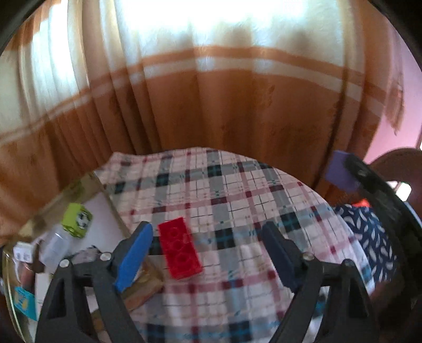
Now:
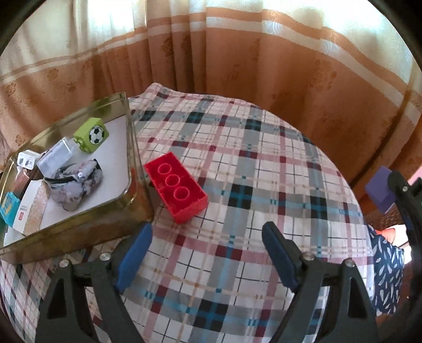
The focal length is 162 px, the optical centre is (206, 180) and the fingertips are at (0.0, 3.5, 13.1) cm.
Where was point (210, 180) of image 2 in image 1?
[196, 234]
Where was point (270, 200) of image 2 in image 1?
[249, 232]
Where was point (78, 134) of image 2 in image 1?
[67, 224]
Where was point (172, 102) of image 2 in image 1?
[137, 169]
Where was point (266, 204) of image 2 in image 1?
[247, 237]
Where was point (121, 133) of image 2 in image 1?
[104, 212]
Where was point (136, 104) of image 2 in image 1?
[105, 178]
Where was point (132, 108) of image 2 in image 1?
[103, 182]
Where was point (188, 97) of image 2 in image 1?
[149, 159]
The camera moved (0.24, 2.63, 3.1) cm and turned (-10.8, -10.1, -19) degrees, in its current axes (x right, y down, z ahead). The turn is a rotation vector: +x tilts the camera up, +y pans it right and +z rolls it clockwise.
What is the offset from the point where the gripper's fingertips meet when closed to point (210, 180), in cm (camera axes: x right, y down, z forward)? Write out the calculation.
In image 1: (196, 234)
Lens distortion: too large to triangulate
Depth ≈ 15.8 cm
Right of the camera = (x - centre x) * depth / focal length = (210 - 206) * 15.8 / 162 = 0.4 cm
Down from the camera = (y - centre y) * depth / focal length = (180 - 180) * 15.8 / 162 = 0.0 cm
From the fingertips = (right, down, depth) - fingertips = (0.4, 0.0, 15.8) - (0.0, 3.5, 13.1) = (0.4, -3.5, 2.7) cm
Between the fingers? no
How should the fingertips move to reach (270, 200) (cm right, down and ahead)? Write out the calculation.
In image 1: (249, 232)
Lens distortion: too large to triangulate
Depth ≈ 14.0 cm
Right of the camera ≈ 5.9 cm
Down from the camera ≈ 1.8 cm
From the fingertips = (right, down, depth) - fingertips = (5.9, 1.8, 14.0) - (0.0, 3.5, 13.1) = (5.9, -1.7, 0.9) cm
Between the fingers? no
